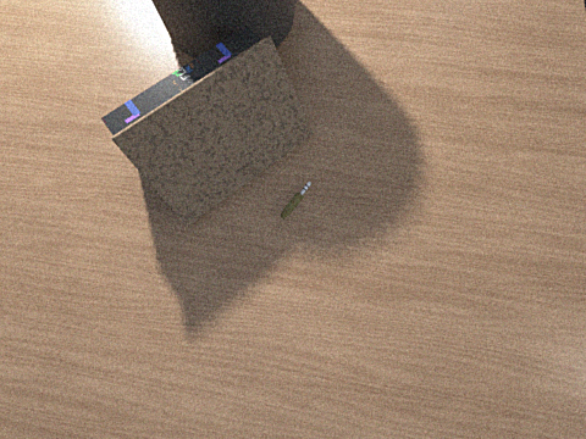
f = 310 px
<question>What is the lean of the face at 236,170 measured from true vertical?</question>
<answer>43 deg</answer>
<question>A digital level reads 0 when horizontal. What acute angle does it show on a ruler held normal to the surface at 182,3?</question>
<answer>2 deg</answer>
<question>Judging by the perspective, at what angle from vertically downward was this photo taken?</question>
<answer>14 deg</answer>
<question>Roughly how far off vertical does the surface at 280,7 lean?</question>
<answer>3 deg</answer>
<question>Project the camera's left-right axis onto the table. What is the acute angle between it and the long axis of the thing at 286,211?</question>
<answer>53 deg</answer>
